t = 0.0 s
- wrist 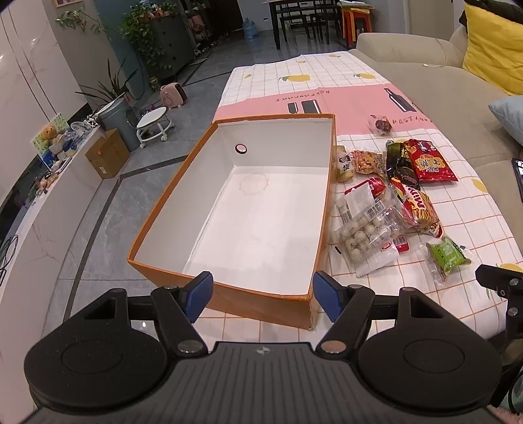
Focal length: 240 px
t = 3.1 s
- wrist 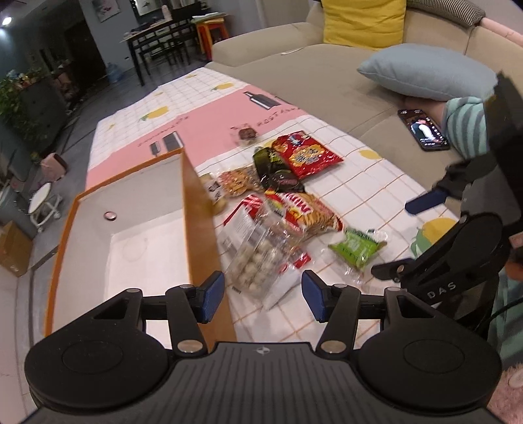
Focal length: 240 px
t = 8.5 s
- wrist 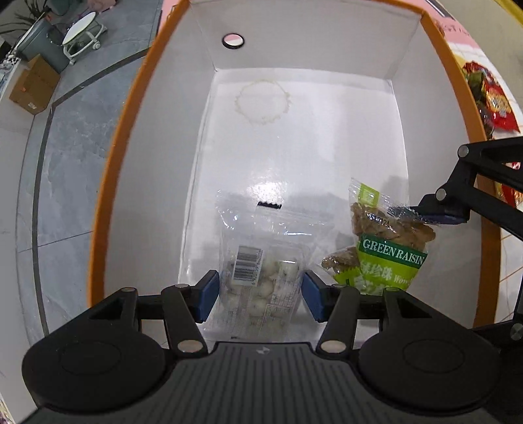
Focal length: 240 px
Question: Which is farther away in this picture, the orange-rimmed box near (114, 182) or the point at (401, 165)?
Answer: The point at (401, 165) is the more distant one.

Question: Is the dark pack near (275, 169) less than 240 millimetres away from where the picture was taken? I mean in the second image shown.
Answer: no

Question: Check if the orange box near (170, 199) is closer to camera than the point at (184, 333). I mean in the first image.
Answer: no

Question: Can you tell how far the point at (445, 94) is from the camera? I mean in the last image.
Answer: It's about 129 millimetres away.

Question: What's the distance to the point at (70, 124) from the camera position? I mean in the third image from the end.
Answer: About 1373 millimetres.

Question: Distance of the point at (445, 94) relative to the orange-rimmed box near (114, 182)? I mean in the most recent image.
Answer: approx 232 millimetres

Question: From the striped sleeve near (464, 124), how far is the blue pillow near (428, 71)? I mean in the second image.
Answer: 168 millimetres or so.

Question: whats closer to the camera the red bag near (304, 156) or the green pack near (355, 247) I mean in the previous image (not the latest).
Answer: Pretty sure it's the green pack.

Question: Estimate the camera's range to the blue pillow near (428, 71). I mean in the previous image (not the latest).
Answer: Somewhere near 394 millimetres.

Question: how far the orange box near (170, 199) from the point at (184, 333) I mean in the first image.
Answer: It's about 286 millimetres.

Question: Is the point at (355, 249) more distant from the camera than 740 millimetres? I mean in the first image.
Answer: no

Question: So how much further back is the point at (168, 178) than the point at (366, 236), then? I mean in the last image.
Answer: It's 48 millimetres farther away.

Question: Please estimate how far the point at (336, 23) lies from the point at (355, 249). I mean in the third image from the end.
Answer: I get 3860 millimetres.

